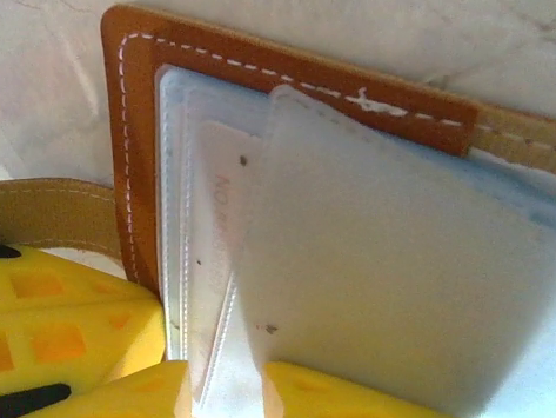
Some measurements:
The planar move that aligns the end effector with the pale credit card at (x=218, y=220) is 0.1 in to the left and 1.4 in up.
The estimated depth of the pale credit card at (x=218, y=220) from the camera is 3.2 in.
